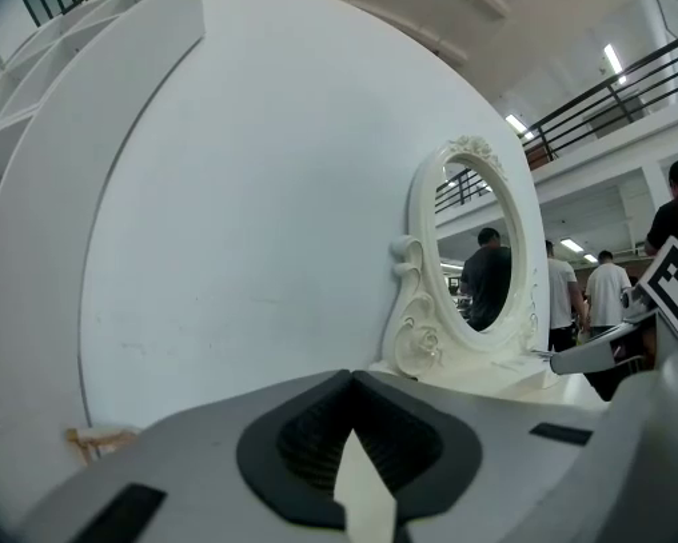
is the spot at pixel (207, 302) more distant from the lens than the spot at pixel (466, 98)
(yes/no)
no
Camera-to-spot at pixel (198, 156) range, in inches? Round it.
15 in
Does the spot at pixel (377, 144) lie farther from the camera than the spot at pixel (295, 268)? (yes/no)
yes
